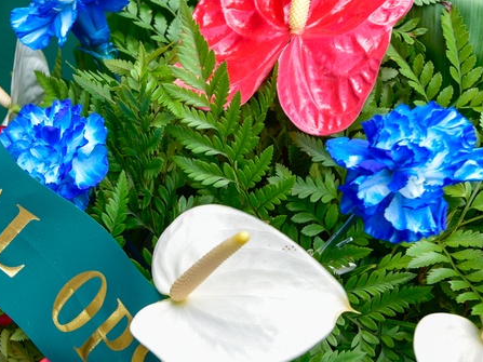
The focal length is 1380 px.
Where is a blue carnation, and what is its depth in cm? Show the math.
Position in the image: (407, 170)
Edge pixels: (343, 212), (468, 120)
Span in the image = √((468 − 343)² + (212 − 120)²) = 155 px
Real span ≈ 8.2 cm
Distance = focal length × real span ÷ span in the image = 1380 × 8.2 ÷ 155 = 73.0 cm
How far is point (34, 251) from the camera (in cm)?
79.6
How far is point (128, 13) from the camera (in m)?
0.879
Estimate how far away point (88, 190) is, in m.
0.808
